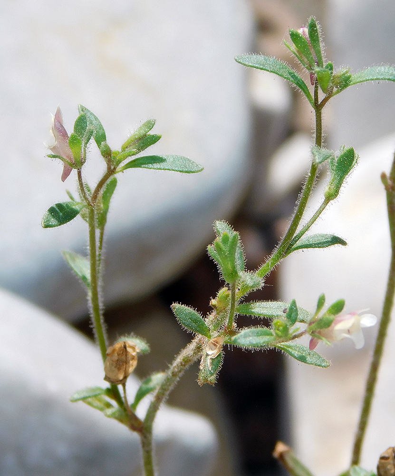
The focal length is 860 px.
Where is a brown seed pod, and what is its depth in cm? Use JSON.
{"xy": [120, 361], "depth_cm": 9.6}
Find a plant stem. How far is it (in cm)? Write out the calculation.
Location: (95, 287)
Edges: (89, 207), (103, 360)
Span in pixels = sqrt((103 - 89)**2 + (360 - 207)**2) = 154 px
Physical span ~ 1.7 cm
Depth = focal length * physical span / span in pixels = 860 * 1.7 / 154 = 9.5 cm
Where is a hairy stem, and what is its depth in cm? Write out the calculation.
Location: (302, 196)
Edges: (265, 275), (316, 82)
Span in pixels = sqrt((316 - 265)**2 + (275 - 82)**2) = 200 px
Physical span ~ 2.0 cm
Depth = focal length * physical span / span in pixels = 860 * 2.0 / 200 = 8.6 cm
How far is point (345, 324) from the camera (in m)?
0.084
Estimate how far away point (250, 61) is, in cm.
9.0
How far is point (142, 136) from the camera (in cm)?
9.0
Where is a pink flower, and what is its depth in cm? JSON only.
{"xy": [61, 143], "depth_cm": 8.9}
